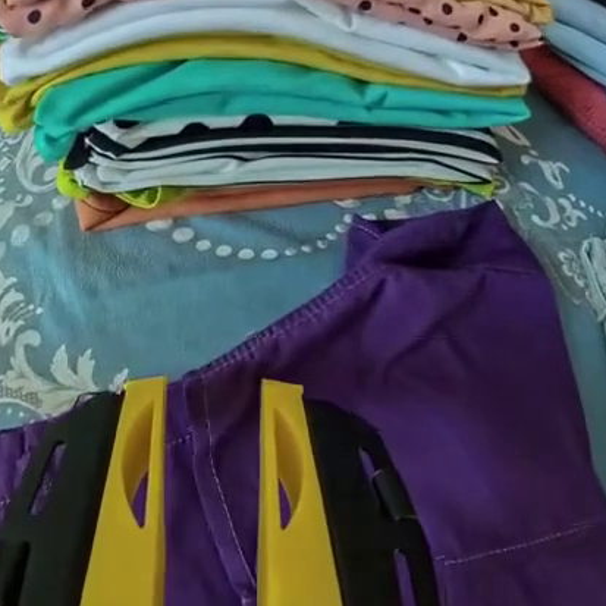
> From the camera, how far is the spot at x=479, y=396?
~18.3 cm
> From the camera, how far is the spot at x=241, y=197?
~25.4 cm
> From the camera, how far is the spot at x=242, y=496?
~15.7 cm
> From the camera, how far is the spot at x=565, y=548?
~15.6 cm
> From the camera, how far is the spot at x=437, y=254?
~21.4 cm
> From the camera, how far is the spot at x=113, y=294?
~22.0 cm
> Estimate the distance that separates the spot at x=479, y=396 and the spot at x=242, y=496.
~11.7 cm
> What's the camera depth reading for the spot at x=235, y=490?
~15.8 cm
